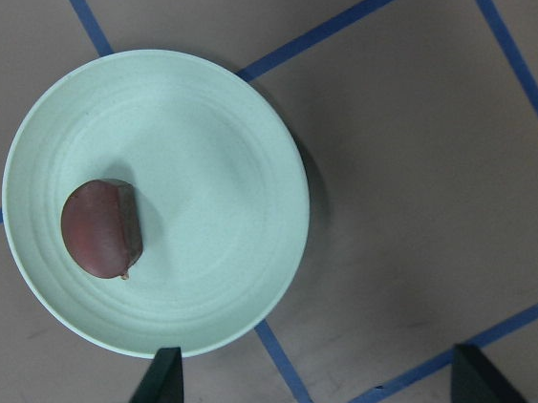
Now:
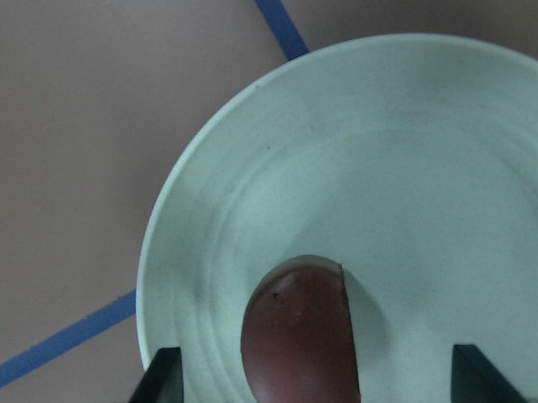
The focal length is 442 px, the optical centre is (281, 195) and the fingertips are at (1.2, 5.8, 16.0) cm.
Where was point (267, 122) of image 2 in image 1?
[82, 97]
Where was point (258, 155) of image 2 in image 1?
[80, 117]
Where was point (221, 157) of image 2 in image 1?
[54, 118]
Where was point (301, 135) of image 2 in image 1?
[107, 106]
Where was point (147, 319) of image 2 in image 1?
[10, 216]
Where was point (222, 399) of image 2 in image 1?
[64, 267]
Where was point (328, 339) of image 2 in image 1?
[106, 219]
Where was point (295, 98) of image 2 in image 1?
[99, 84]
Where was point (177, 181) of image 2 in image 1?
[24, 133]
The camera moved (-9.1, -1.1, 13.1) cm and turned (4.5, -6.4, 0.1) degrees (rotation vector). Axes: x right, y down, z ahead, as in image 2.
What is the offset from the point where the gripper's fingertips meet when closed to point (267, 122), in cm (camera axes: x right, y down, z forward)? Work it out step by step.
Match in image 1: (82, 97)
Lens distortion: small
Without the rotation = (82, 97) rotated by (-4.5, 6.4, -0.1) degrees = (141, 136)
Parallax in x = 141 − 267 = -126 px
Pixels from centre = 141 − 281 = -140 px
Depth = (focal length × move right − pixels from centre × move ahead) / parallax = (442 × (-9.1) − (-140) × 13.1) / (-126) = (-4022.2 − (-1834)) / (-126) = -2188.2 / (-126) = 17.4 cm
Right of the camera = (x − centre x) × depth / focal length = (267 − 281) × 17.4 / 442 = -0.6 cm
Down from the camera = (y − centre y) × depth / focal length = (122 − 195) × 17.4 / 442 = -2.9 cm
From the fingertips = (right, down, depth) − fingertips = (-0.6, -2.9, 17.4) − (1.2, 5.8, 16.0) = (-1.8, -8.7, 1.4) cm
Would the fingertips close on that exact spot? no
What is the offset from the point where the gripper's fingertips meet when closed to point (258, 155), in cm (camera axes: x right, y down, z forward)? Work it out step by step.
Match in image 1: (80, 117)
Lens distortion: small
Without the rotation = (80, 117) rotated by (-4.5, 6.4, -0.1) degrees = (139, 155)
Parallax in x = 139 − 258 = -119 px
Pixels from centre = 139 − 281 = -142 px
Depth = (focal length × move right − pixels from centre × move ahead) / parallax = (442 × (-9.1) − (-142) × 13.1) / (-119) = (-4022.2 − (-1860.2)) / (-119) = -2162 / (-119) = 18.2 cm
Right of the camera = (x − centre x) × depth / focal length = (258 − 281) × 18.2 / 442 = -0.9 cm
Down from the camera = (y − centre y) × depth / focal length = (155 − 195) × 18.2 / 442 = -1.6 cm
From the fingertips = (right, down, depth) − fingertips = (-0.9, -1.6, 18.2) − (1.2, 5.8, 16.0) = (-2.1, -7.4, 2.2) cm
Would the fingertips close on that exact spot? no
